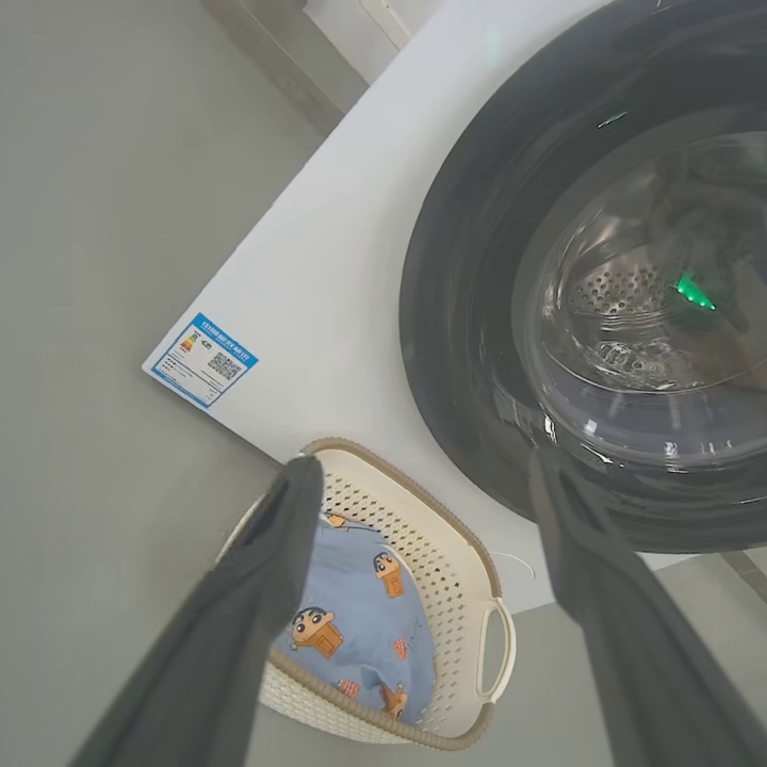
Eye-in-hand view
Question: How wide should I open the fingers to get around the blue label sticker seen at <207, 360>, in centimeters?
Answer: 6.2

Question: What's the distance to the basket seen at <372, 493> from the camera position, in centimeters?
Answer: 56.0

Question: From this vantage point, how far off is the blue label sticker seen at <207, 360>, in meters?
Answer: 0.487

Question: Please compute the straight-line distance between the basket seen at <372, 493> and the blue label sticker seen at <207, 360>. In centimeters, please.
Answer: 21.2

